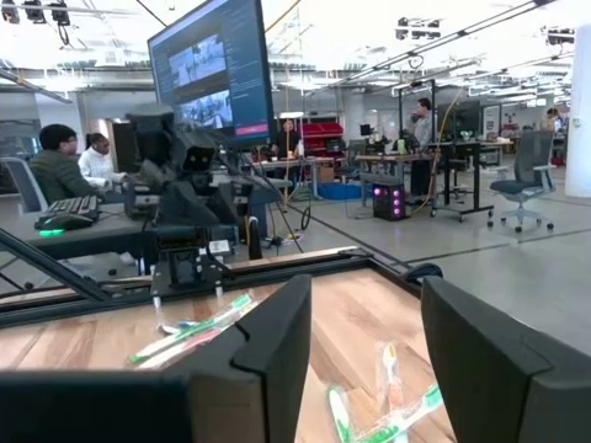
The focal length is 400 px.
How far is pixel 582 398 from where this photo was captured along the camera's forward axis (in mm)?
45

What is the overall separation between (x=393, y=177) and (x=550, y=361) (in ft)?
17.732

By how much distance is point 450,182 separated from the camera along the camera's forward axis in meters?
5.704

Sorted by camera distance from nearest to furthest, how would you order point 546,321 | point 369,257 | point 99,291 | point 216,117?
point 99,291 → point 369,257 → point 216,117 → point 546,321

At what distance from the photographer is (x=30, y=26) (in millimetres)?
5549

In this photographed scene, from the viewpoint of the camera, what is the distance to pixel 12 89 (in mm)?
5780

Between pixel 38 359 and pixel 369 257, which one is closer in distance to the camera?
pixel 38 359

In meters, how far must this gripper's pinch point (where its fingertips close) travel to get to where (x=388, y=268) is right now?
0.688

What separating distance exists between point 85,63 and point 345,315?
642.9 centimetres

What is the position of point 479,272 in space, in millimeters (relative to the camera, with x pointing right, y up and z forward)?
(1505, -419, 3147)

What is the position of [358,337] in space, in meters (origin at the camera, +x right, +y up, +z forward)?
(0.088, -0.160, 0.544)

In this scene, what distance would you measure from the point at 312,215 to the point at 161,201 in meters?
5.246

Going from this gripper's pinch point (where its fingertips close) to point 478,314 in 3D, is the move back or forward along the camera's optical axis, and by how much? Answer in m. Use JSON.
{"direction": "back", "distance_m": 0.030}

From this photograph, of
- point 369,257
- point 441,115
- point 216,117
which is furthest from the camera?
point 441,115

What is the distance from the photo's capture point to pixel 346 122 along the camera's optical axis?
6.276 meters

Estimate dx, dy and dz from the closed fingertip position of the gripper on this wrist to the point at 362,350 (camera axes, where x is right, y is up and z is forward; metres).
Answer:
(0.067, -0.148, 0.402)

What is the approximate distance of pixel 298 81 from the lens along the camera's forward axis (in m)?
5.981

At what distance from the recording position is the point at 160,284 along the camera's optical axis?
0.748 metres

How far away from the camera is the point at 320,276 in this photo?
2.642 ft

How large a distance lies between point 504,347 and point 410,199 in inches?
223.38

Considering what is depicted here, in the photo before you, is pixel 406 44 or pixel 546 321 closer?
pixel 546 321

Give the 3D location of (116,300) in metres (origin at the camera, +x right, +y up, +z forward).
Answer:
(-0.306, -0.137, 0.711)

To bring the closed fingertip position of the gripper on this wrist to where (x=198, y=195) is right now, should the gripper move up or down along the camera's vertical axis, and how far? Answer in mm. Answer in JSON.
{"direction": "up", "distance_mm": 55}

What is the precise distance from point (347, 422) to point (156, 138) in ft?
1.439

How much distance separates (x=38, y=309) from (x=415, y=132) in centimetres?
531.2

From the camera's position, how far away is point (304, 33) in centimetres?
579.0

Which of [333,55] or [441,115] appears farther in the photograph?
[333,55]
